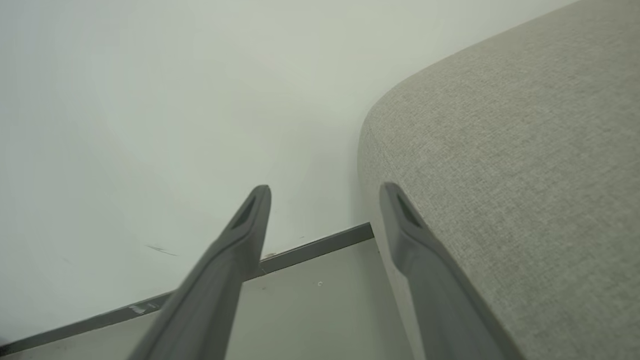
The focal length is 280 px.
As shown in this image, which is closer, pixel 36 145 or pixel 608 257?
pixel 608 257

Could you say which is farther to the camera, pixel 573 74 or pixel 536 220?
pixel 573 74

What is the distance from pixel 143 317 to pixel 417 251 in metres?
0.81

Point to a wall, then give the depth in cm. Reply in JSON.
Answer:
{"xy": [120, 95], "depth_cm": 34.5}

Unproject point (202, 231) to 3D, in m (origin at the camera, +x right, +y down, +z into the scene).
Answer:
(-0.221, 0.098, 0.515)

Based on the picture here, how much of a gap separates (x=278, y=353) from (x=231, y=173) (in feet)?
1.05

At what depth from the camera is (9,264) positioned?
523 millimetres

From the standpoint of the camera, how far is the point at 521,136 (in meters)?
0.16

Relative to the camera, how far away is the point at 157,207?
46.9 cm

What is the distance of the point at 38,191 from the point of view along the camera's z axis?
1.383 ft

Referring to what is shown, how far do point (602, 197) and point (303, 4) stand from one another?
306 millimetres

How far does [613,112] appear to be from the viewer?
0.444ft

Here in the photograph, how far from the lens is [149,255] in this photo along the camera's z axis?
54.2 cm

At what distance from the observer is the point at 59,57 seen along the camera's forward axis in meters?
0.31

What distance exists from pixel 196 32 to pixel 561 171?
0.35 metres

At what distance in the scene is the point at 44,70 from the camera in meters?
0.31

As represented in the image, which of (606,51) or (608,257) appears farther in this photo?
(606,51)

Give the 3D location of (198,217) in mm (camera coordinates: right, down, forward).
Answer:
(-219, 68, 491)
